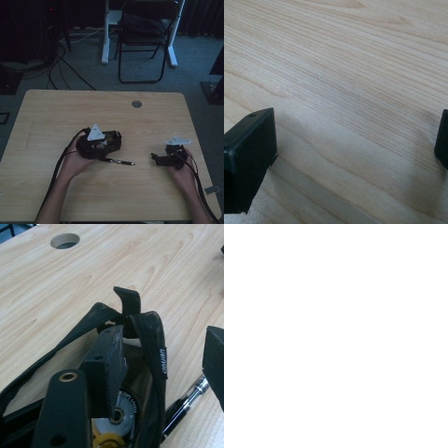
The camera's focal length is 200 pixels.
In this image, which is closer: the spot at (189, 271) or the slim black pen located at (183, 403)?
Answer: I'd say the slim black pen located at (183, 403).
So how far away from us is the spot at (65, 275) in this picture?
Answer: That's 12.2in.
Who is nearer to the camera, the spot at (188, 422) or the soft black fabric pouch located at (144, 345)?
Answer: The soft black fabric pouch located at (144, 345) is closest.
If you measured from the camera, would the spot at (60, 358) or the spot at (72, 310) be closer?
Answer: The spot at (60, 358) is closest.
Okay, the spot at (48, 248) versus the spot at (98, 411): which one's closer to the camera?
Answer: The spot at (98, 411) is nearer the lens.
